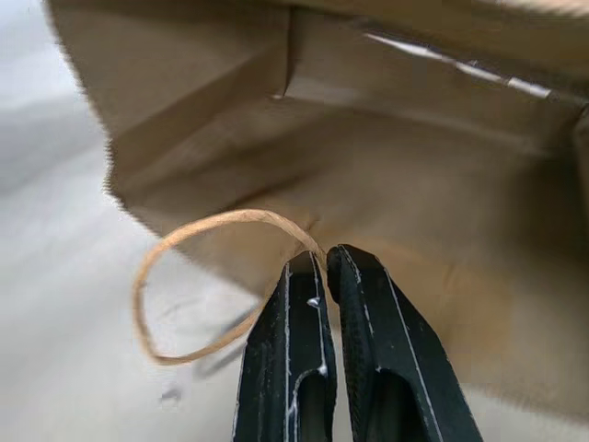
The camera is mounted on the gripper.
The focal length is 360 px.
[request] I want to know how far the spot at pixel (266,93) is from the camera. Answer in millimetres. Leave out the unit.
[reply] 184
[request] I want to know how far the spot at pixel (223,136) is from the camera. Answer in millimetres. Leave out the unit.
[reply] 154
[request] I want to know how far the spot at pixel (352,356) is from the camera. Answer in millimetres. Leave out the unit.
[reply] 71
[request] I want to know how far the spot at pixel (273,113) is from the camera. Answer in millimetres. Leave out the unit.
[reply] 183
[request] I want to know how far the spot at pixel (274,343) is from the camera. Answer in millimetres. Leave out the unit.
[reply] 65
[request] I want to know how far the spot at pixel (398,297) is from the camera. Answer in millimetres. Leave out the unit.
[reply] 73
